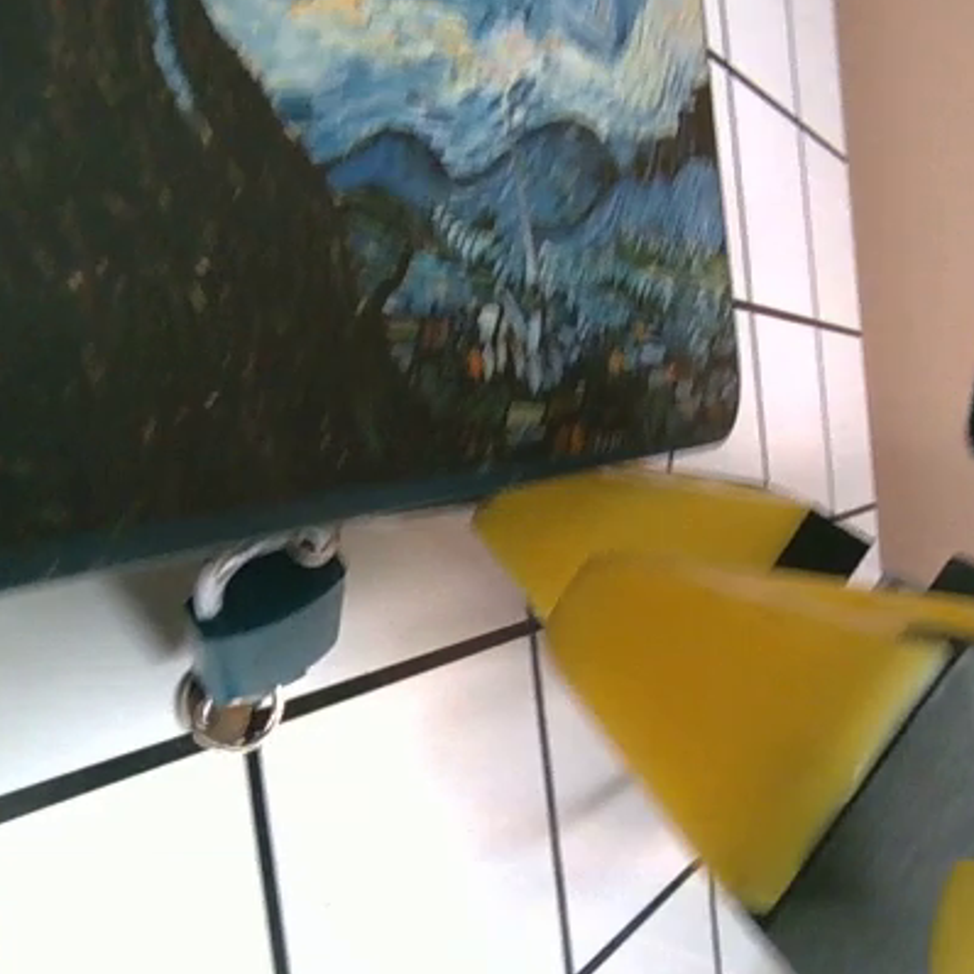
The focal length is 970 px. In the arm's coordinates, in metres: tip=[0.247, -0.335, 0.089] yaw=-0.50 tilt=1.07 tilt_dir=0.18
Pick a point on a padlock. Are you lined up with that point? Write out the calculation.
Padlock: pixel (265, 630)
Going straight down, the gripper lands at: (10, 828)
Gap right in the picture ≈ 0.026 m
Gap up in the picture ≈ 0.029 m
Picture right, in the arm's axes = (cos(yaw), sin(yaw)) = (cos(-0.50), sin(-0.50)) = (0.878, -0.479)
Picture up, in the arm's axes = (-sin(yaw), cos(yaw)) = (0.479, 0.878)
Move = gap right * picture right + gap up * picture up = 0.026 * (0.878, -0.479) + 0.029 * (0.479, 0.878) = (0.037, 0.013) m
New position = tip + move = (0.247, -0.335) + (0.037, 0.013) = (0.284, -0.322) m
Length of the move = sqrt(0.037^2 + 0.013^2) = 0.039 m
Lined up (within 0.02 m)? 0.039 >= 0.02, so no
